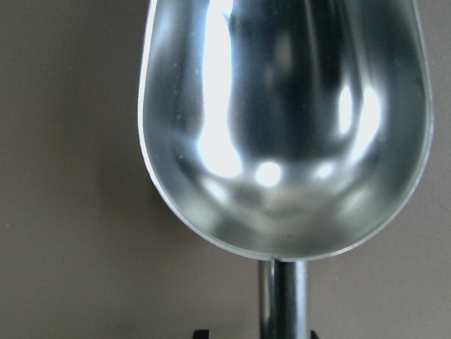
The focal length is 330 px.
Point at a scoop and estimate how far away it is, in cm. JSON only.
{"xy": [285, 111], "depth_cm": 12.4}
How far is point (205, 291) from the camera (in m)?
0.165
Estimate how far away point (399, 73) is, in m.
0.125
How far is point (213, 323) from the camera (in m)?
0.168
